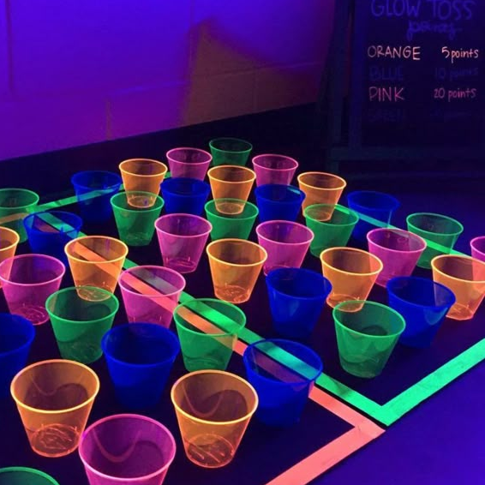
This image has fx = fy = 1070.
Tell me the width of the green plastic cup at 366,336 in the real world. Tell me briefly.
Measured across, the green plastic cup at 366,336 comes to 8.5 cm.
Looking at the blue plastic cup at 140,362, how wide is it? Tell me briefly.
The blue plastic cup at 140,362 is roughly 9.0 cm across.
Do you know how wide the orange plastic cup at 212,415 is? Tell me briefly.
The real width of the orange plastic cup at 212,415 is roughly 7.6 cm.
